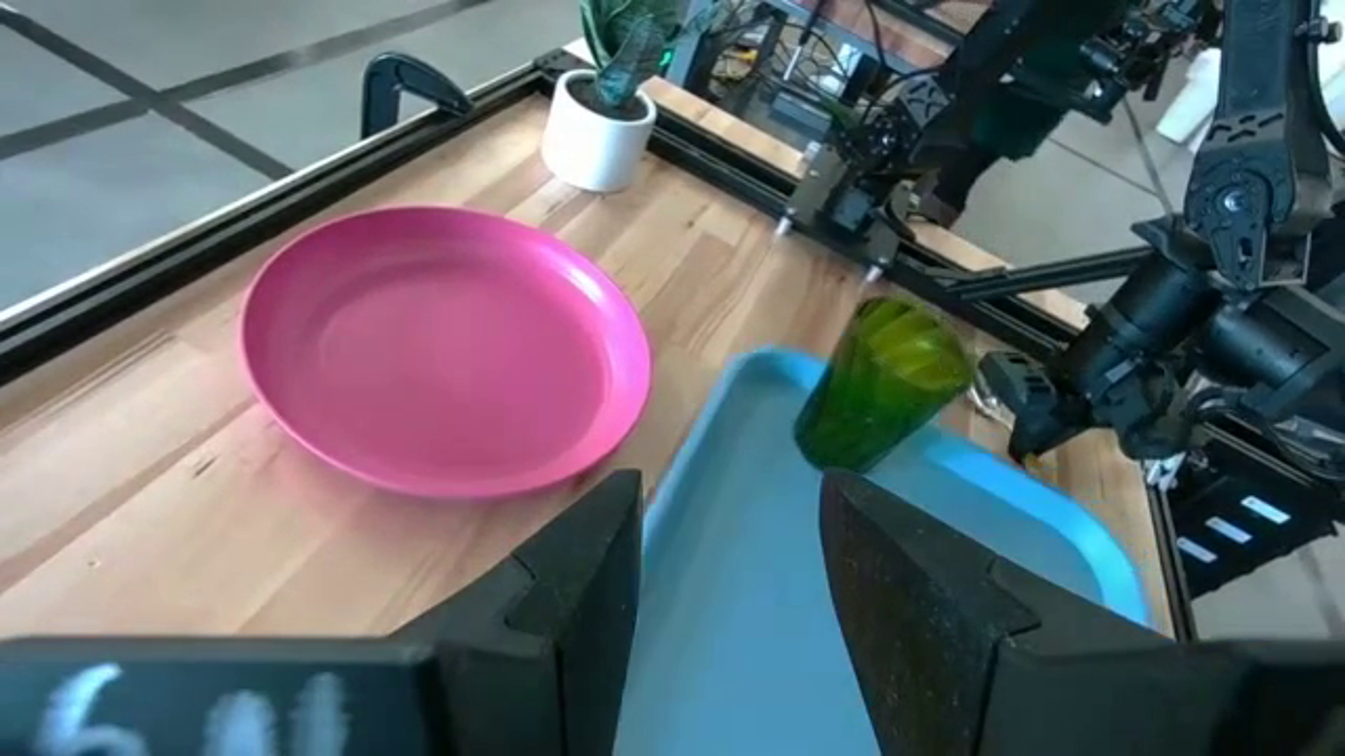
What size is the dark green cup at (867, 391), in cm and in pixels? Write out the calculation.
Physical span ≈ 13.5 cm
Edges: (804, 455), (938, 321)
Span in pixels = √((938 - 804)² + (455 - 321)²) = 190 px
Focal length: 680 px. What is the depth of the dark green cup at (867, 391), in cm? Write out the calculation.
Depth = focal length × physical span / span in pixels = 680 × 13.5 / 190 = 48.3 cm
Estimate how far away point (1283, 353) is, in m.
0.42
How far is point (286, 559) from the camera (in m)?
0.34
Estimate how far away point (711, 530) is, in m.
0.44
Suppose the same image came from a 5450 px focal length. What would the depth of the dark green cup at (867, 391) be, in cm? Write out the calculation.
Depth = focal length × physical span / span in pixels = 5450 × 13.5 / 190 = 387.2 cm
